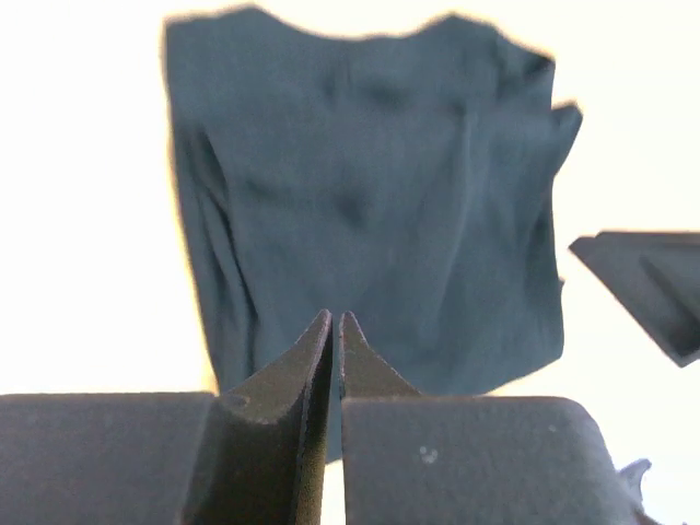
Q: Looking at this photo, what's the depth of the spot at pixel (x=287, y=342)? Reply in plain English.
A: 23.2 cm.
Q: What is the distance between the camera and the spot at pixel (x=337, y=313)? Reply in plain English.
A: Roughly 24.3 cm from the viewpoint.
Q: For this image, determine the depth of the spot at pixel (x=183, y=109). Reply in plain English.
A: Its depth is about 20.7 cm.
